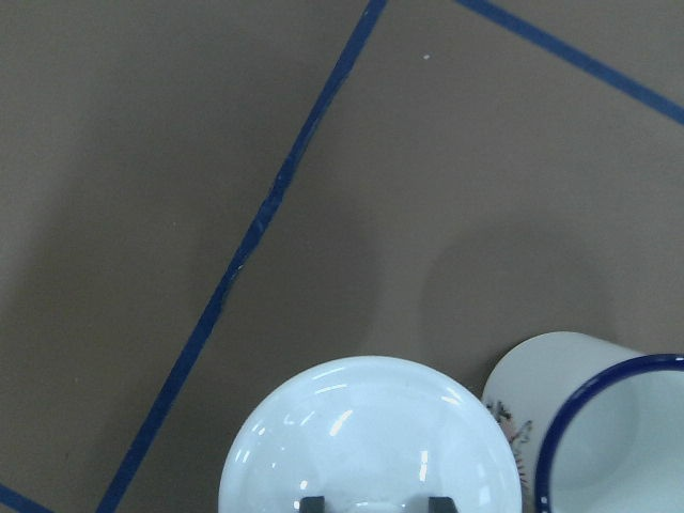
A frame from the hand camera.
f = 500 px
How far does the spot at pixel (141,211) lie from the point of view of this shot in meters? Answer: Estimated at 0.292 m.
Tell me the distance from the camera to the spot at pixel (18,148). Give it in meters. Answer: Around 0.291 m.
Would you say the spot at pixel (109,257) is behind the spot at pixel (477,410), depth-wise, from the camera's view? Answer: yes
dist the spot at pixel (477,410) to the spot at pixel (109,257) in meters? Answer: About 0.227 m apart.
